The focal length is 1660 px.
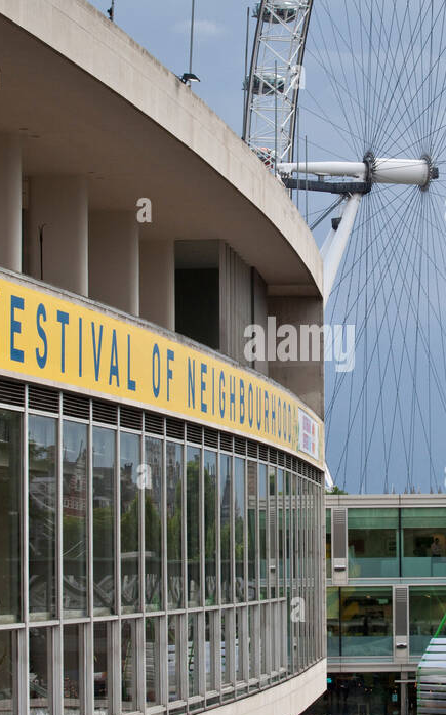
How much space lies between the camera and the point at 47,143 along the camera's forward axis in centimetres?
2177

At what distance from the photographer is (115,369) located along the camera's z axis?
2052 centimetres

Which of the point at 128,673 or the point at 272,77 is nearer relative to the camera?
the point at 128,673

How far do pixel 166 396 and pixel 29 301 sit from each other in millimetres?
5562

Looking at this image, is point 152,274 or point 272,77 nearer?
point 152,274

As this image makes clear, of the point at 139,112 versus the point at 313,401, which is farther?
the point at 313,401

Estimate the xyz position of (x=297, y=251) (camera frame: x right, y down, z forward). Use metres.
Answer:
(1.49, -2.11, 33.02)

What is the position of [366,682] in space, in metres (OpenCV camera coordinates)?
(4.58, 10.40, 52.70)

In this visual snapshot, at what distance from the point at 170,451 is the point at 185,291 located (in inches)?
306

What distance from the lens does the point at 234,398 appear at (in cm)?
2714

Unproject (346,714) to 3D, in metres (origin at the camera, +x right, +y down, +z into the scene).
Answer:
(3.82, 11.11, 51.28)

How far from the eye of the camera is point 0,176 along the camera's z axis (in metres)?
20.4

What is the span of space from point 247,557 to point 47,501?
1096 cm

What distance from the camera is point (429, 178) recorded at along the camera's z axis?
61.1m

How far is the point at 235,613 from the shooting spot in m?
27.5

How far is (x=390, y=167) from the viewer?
204ft

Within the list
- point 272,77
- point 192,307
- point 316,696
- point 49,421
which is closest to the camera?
point 49,421

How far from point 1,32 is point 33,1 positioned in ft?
1.48

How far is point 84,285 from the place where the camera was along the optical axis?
2212 cm

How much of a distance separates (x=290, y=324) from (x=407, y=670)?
55.7 feet

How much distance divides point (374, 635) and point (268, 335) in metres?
17.6

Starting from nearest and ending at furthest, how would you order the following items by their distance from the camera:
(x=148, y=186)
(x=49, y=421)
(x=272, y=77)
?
1. (x=49, y=421)
2. (x=148, y=186)
3. (x=272, y=77)

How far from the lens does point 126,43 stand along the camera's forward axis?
2005 centimetres
